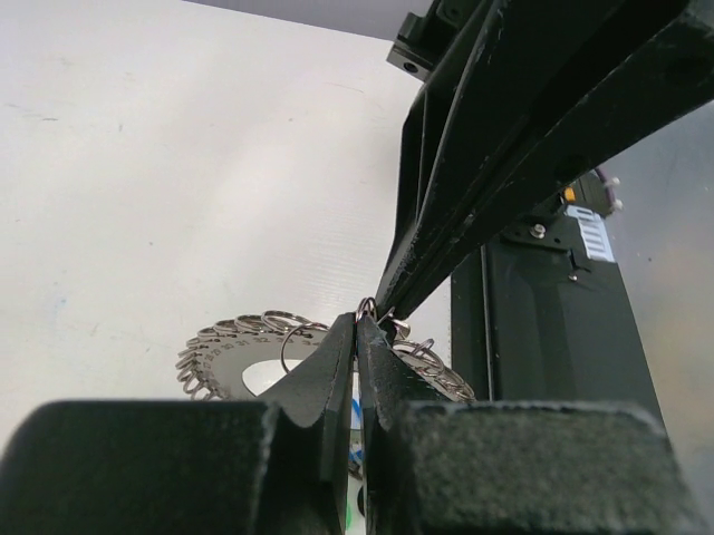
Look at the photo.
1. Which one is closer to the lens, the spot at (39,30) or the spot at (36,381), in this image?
the spot at (36,381)
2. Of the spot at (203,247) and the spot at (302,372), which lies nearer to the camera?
the spot at (302,372)
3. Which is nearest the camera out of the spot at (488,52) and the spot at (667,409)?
the spot at (488,52)
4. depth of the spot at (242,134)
18.3 inches
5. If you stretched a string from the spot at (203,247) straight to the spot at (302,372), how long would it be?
12.1 inches
